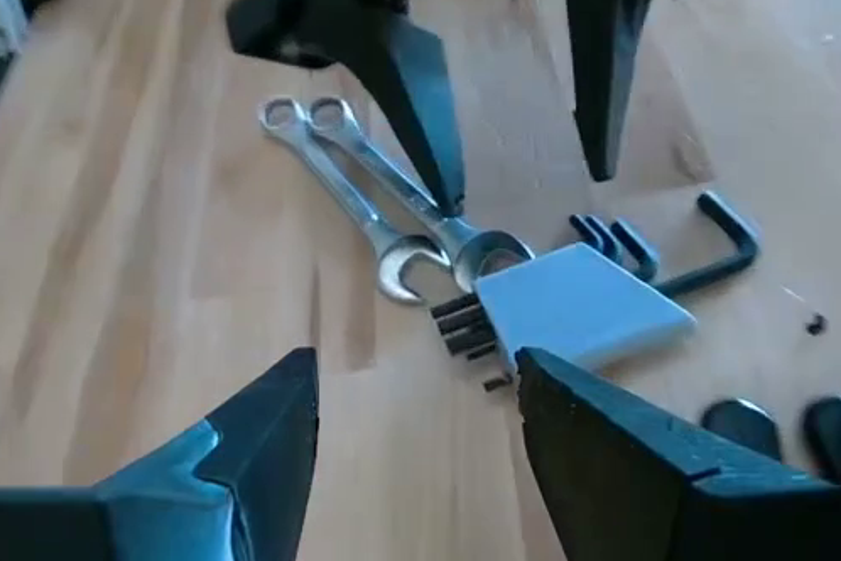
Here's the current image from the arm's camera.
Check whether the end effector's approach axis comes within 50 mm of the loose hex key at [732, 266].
No

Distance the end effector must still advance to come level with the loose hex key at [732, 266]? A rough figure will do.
Something like 75 mm.

